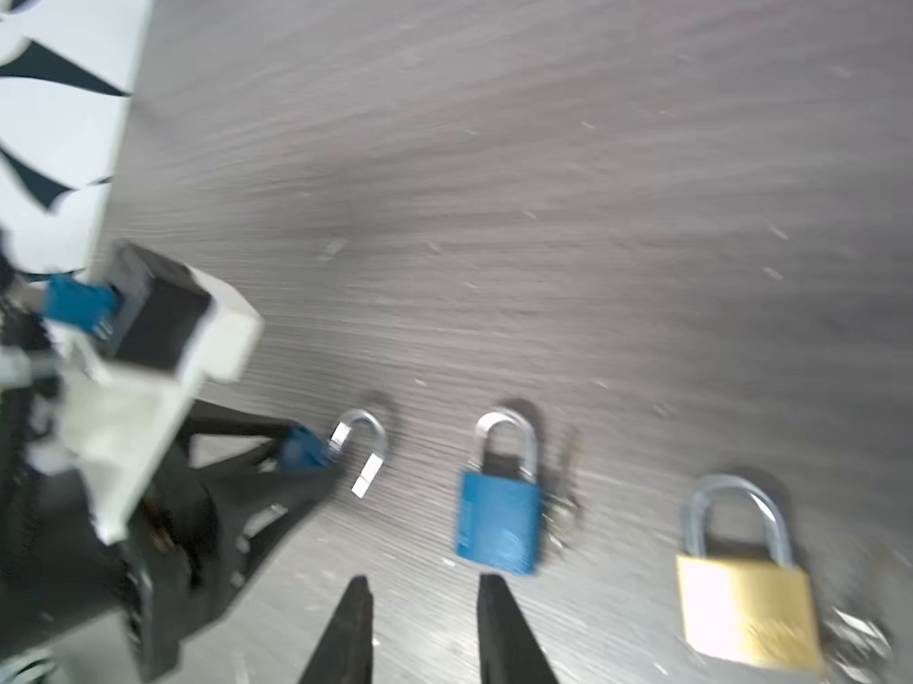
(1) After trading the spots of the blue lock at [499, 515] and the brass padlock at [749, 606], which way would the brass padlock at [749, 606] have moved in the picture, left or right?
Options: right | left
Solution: left
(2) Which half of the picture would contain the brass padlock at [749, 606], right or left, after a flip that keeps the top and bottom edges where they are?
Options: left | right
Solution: left
